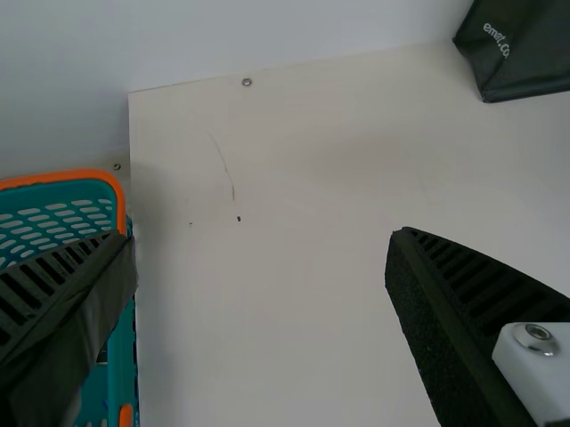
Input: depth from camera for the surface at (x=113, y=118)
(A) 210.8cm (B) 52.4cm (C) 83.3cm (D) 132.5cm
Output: B
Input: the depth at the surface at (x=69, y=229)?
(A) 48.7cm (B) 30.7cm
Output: A
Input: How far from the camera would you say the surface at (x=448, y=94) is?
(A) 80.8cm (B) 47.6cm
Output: B
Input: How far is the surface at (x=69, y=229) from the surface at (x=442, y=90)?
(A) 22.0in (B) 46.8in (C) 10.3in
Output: A
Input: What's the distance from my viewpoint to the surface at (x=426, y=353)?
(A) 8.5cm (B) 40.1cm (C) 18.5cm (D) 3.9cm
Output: A
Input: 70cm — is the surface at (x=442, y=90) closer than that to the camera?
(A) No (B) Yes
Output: B
